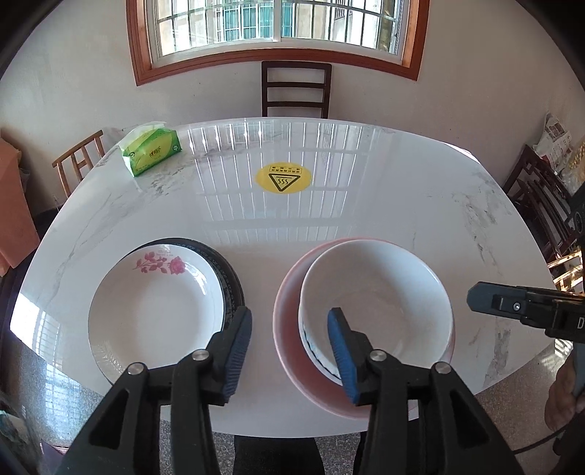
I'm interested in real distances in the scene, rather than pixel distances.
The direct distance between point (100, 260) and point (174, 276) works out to 0.177 meters.
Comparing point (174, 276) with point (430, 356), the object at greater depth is point (174, 276).
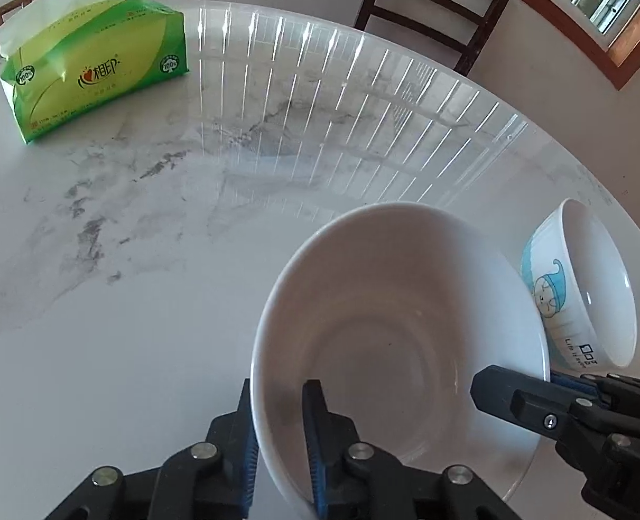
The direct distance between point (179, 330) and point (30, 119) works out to 0.184 meters.
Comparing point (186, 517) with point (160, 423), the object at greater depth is point (160, 423).
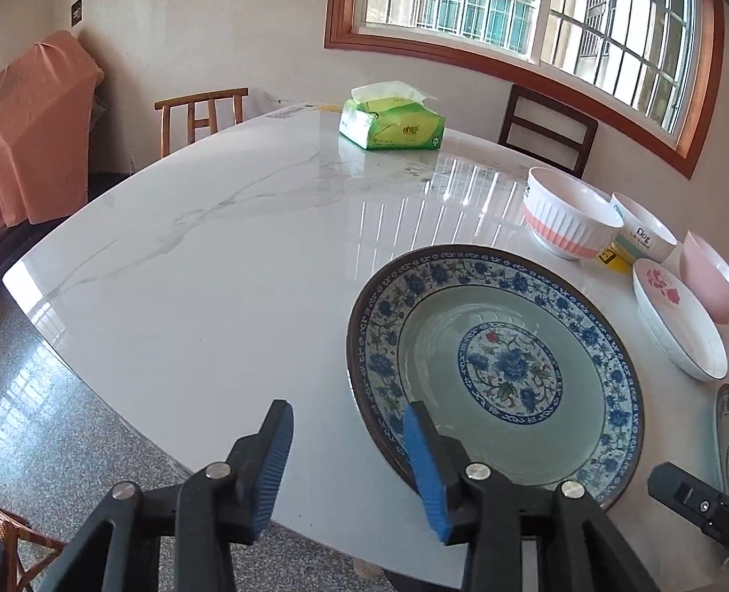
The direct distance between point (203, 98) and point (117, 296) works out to 1.317 meters.
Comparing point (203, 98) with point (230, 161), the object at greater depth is point (203, 98).
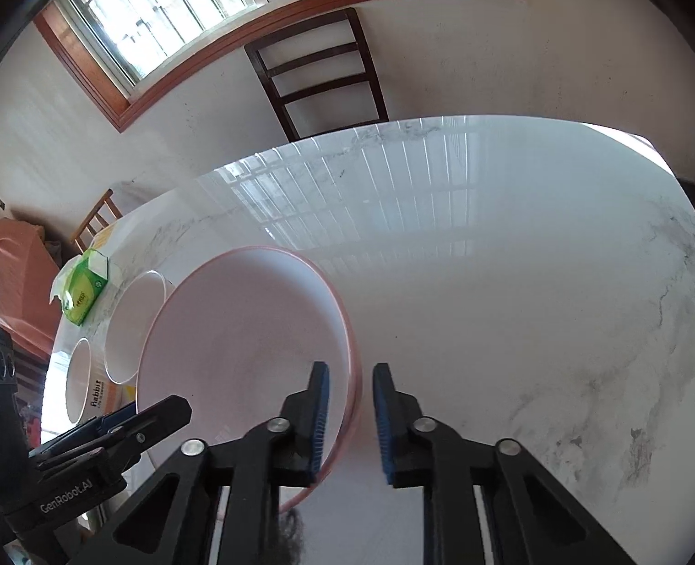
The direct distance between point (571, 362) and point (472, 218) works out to 0.141 meters.
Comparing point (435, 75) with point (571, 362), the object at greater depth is point (435, 75).
